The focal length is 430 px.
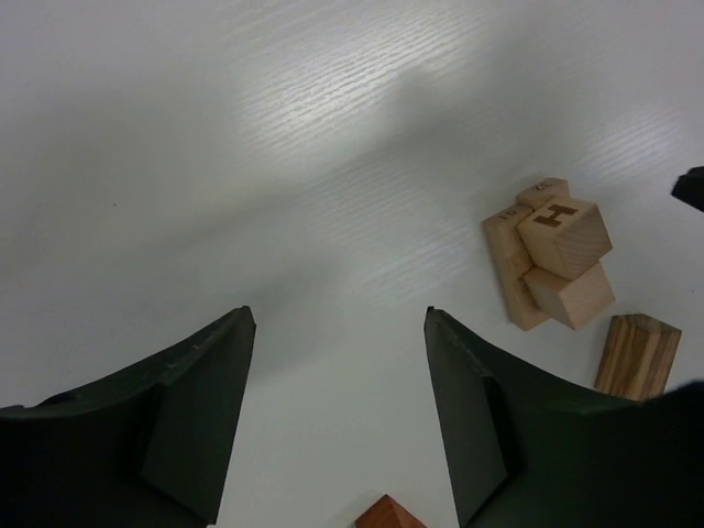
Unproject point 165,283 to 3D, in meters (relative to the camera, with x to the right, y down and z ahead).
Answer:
(-0.092, 0.009, 0.206)

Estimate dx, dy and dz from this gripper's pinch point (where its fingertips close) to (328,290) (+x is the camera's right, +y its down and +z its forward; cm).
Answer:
(-0.8, -0.4, 8.3)

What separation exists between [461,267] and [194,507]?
7.54 inches

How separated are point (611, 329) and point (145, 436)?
31.4cm

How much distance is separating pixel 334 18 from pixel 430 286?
0.146 metres

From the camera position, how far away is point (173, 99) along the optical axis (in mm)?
184

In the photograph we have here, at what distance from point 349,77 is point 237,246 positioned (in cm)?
9.7

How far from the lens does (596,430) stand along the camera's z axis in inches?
1.79

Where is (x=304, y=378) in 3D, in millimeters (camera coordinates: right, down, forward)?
(-29, 65, 244)

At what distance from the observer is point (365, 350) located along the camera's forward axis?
0.821ft

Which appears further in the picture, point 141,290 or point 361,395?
point 361,395

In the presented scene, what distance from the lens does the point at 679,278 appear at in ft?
1.015

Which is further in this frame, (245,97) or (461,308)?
(461,308)

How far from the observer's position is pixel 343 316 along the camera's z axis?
0.240 meters

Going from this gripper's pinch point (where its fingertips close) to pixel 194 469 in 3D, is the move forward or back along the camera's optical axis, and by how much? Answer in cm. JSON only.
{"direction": "back", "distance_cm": 5.2}

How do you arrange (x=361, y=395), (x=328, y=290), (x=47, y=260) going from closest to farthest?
(x=47, y=260) → (x=328, y=290) → (x=361, y=395)

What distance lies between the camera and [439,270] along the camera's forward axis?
249 millimetres

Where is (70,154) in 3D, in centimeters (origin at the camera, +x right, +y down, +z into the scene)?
(-12.0, -4.6, 18.0)

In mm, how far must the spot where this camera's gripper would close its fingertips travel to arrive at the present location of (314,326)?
90

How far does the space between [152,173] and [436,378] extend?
0.492 ft

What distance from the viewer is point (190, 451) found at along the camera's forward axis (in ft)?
0.313

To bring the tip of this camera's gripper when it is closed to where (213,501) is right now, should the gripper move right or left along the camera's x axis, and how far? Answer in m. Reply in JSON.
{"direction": "left", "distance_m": 0.030}

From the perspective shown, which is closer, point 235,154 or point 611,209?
point 235,154

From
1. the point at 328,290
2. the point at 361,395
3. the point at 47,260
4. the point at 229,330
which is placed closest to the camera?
the point at 229,330

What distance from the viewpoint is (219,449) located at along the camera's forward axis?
0.374 feet

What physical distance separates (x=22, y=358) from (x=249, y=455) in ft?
0.412

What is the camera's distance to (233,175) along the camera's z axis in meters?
0.201
